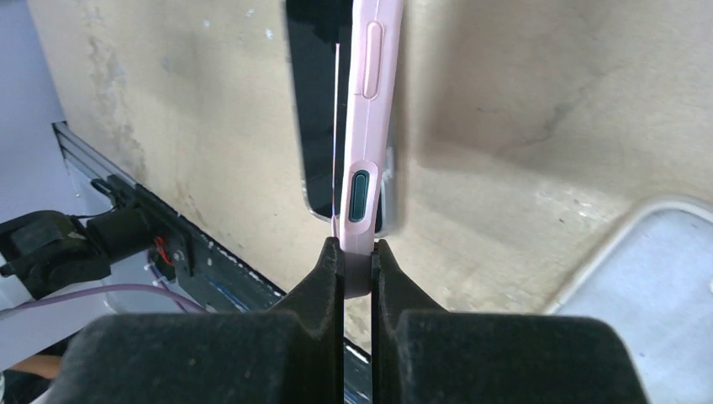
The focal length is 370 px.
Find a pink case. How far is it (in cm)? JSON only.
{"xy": [379, 80], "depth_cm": 9.7}
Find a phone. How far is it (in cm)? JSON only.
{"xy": [318, 17], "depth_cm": 20.3}
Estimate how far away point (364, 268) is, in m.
0.108
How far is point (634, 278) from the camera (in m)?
0.161
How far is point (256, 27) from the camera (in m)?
0.247
